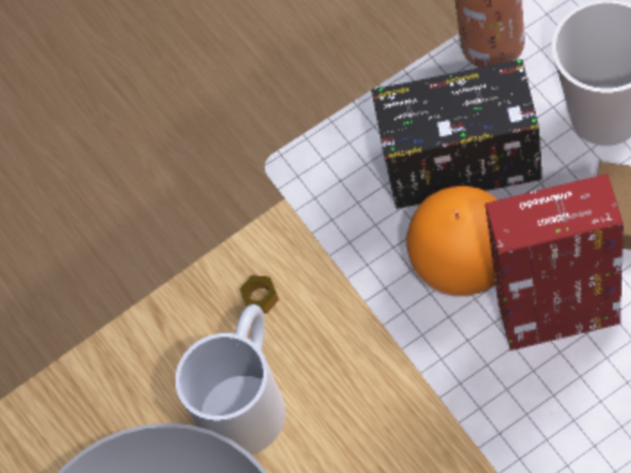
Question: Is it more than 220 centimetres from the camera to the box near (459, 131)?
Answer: No.

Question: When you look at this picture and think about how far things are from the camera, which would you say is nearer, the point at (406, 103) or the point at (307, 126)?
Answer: The point at (406, 103).

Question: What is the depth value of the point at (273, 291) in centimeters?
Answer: 132 centimetres.

